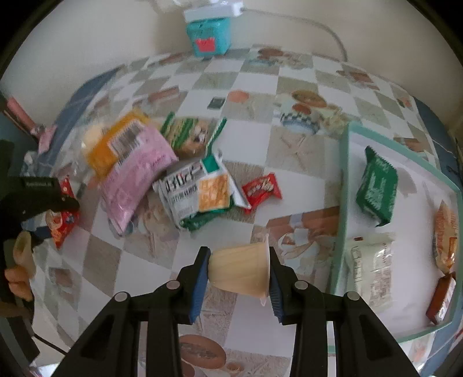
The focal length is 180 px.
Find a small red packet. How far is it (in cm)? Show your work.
Position in the image: (262, 191)
Endpoints: (253, 179), (263, 201)
Apparent size = √((263 - 253)² + (201 - 179)²) = 24 px
True size ≈ 2.2 cm
Distance from the camera = focal length · true size / apparent size = 180 · 2.2 / 24 = 16.5 cm
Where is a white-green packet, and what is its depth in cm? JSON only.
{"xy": [200, 194], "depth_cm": 14.7}
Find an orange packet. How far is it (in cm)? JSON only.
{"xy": [116, 145], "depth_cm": 16.6}
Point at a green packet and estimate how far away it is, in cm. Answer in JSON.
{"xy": [376, 188], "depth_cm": 13.1}
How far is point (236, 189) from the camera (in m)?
0.15
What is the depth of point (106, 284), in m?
0.15
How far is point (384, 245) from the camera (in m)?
0.12
